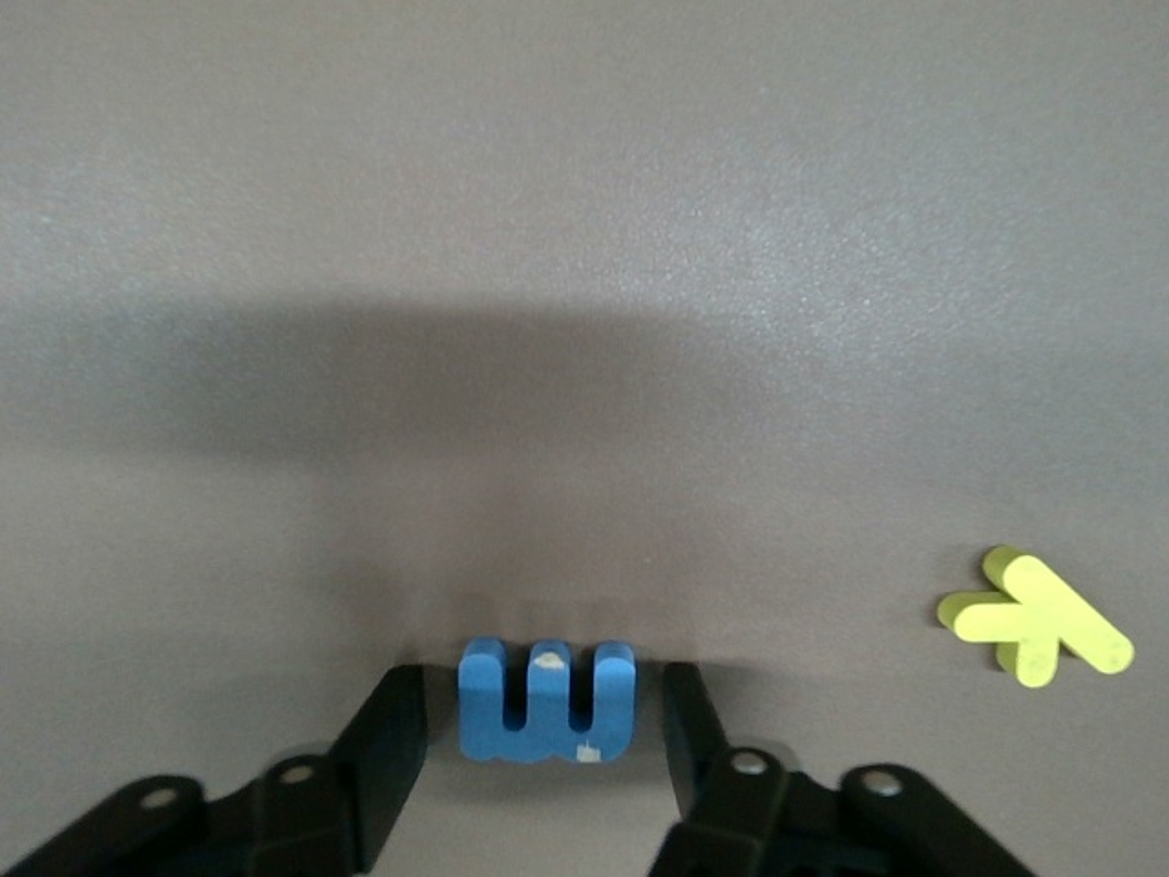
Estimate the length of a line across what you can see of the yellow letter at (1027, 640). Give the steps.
Actual size ≈ 2.1 cm
Edges: (1003, 669), (1073, 590)
Apparent size = √((1073 − 1003)² + (669 − 590)²) = 106 px
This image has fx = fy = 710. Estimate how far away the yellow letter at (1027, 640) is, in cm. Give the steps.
Depth = focal length × actual size / apparent size = 710 × 2.1 / 106 = 14.1 cm
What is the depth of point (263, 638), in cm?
14.9
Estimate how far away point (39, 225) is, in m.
0.136
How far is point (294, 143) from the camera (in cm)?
13.4
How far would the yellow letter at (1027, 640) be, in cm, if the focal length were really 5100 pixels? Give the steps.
Depth = focal length × actual size / apparent size = 5100 × 2.1 / 106 = 101.0 cm
